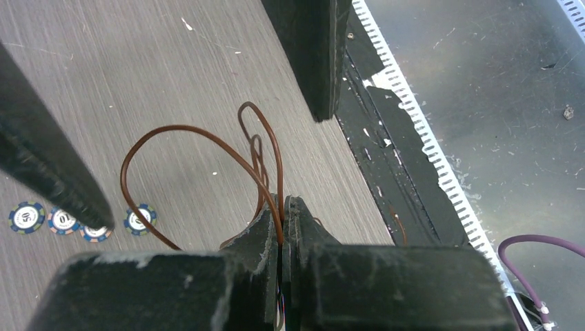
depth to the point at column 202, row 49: 0.444 meters
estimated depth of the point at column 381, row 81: 0.458 meters
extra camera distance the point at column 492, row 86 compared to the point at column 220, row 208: 0.078 meters
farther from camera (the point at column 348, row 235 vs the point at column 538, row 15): The point at column 538, row 15
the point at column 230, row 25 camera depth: 0.457 meters
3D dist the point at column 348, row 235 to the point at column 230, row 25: 0.360 meters
